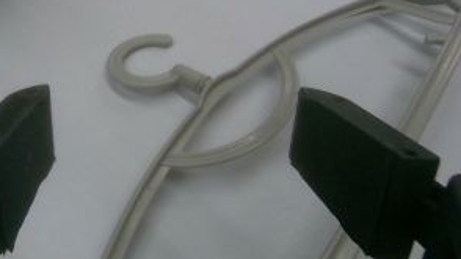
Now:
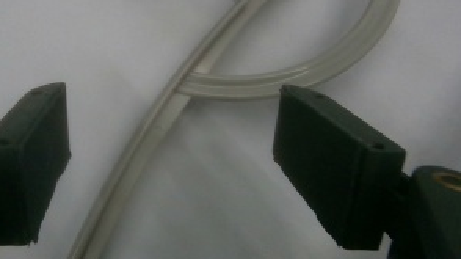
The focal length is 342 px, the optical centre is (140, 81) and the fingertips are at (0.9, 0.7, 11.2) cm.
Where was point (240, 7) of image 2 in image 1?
[198, 108]
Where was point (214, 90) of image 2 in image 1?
[187, 161]
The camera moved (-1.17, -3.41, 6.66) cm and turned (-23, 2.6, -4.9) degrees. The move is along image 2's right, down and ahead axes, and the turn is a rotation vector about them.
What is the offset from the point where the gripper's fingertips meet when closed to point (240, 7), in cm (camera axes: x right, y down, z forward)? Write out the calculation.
Match in image 1: (198, 108)
Lens distortion: small
With the camera's turn undone = (198, 108) rotated by (23, -2.6, 4.9) degrees = (188, -28)
Disparity in x = 188 - 240 = -52 px
Pixels from centre = 188 - 140 = 48 px
Depth = (focal length * move right - pixels from centre * move ahead) / disparity = (342 * (-1.17) - 48 * 6.66) / (-52) = (-400.14 - 319.68) / (-52) = -719.82 / (-52) = 13.8 cm
Right of the camera = (x - centre x) * depth / focal length = (240 - 140) * 13.8 / 342 = 4.0 cm
Down from the camera = (y - centre y) * depth / focal length = (7 - 81) * 13.8 / 342 = -3.0 cm
From the fingertips = (right, down, depth) - fingertips = (4.0, -3.0, 13.8) - (0.9, 0.7, 11.2) = (3.1, -3.7, 2.6) cm
Between the fingers? no
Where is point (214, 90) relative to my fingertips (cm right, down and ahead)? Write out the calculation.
Match in image 1: (187, 161)
Lens distortion: small
With the camera's turn undone = (187, 161) rotated by (23, -2.6, 4.9) degrees = (170, 25)
Disparity in y = 25 - 90 = -65 px
Pixels from centre = 25 - 81 = -56 px
Depth = (focal length * move down - pixels from centre * move ahead) / disparity = (342 * (-3.41) - (-56) * 6.66) / (-65) = (-1166.22 - (-372.96)) / (-65) = -793.26 / (-65) = 12.2 cm
Right of the camera = (x - centre x) * depth / focal length = (214 - 140) * 12.2 / 342 = 2.6 cm
Down from the camera = (y - centre y) * depth / focal length = (90 - 81) * 12.2 / 342 = 0.3 cm
From the fingertips = (right, down, depth) - fingertips = (2.6, 0.3, 12.2) - (0.9, 0.7, 11.2) = (1.7, -0.4, 1.0) cm
Between the fingers? maybe
